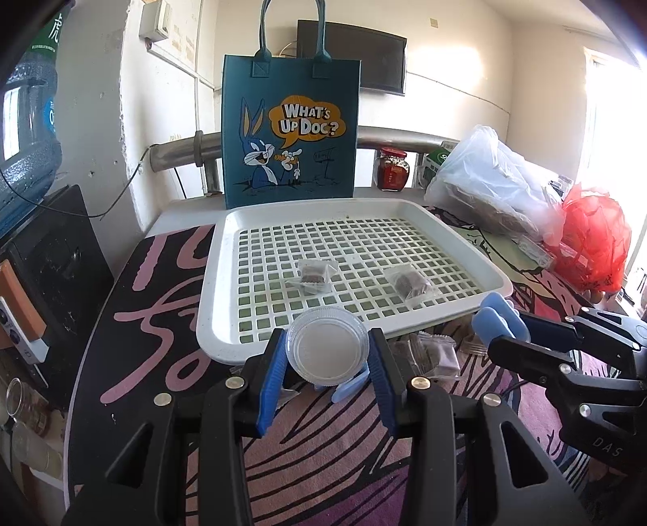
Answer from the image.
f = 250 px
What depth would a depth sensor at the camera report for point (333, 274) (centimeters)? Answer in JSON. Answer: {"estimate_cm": 26.4}
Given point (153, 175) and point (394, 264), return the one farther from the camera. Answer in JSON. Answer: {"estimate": "point (153, 175)"}
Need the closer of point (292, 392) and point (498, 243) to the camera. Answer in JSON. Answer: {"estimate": "point (292, 392)"}
